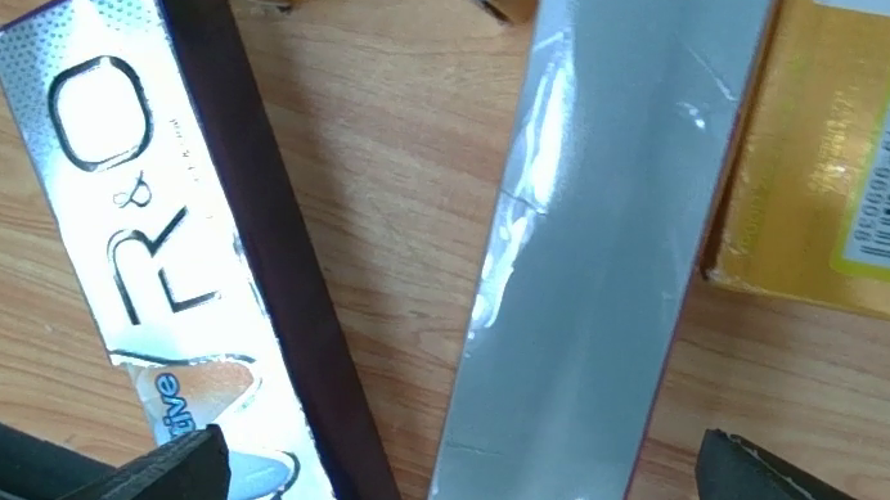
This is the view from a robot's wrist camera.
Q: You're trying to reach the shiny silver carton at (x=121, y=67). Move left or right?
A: left
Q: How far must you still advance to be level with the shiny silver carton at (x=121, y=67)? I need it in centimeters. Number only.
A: 8.6
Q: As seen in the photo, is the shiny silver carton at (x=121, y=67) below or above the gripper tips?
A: above
